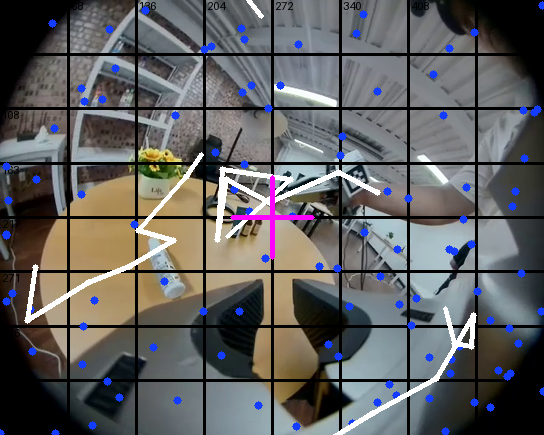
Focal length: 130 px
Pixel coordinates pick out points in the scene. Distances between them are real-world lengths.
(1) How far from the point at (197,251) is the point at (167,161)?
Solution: 33.2 cm.
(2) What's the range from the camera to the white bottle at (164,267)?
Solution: 17.9 cm.
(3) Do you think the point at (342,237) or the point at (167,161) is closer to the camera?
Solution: The point at (167,161).
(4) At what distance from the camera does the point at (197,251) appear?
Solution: 29.7 cm.
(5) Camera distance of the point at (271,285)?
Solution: 30.6 cm.
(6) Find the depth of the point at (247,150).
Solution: 378.0 cm.
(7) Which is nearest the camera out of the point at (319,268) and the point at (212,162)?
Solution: The point at (319,268).
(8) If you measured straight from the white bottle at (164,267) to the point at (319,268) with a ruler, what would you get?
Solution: 48.9 cm.
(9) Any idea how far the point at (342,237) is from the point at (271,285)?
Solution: 455.2 cm.
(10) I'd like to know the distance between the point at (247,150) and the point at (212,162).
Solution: 184.0 cm.
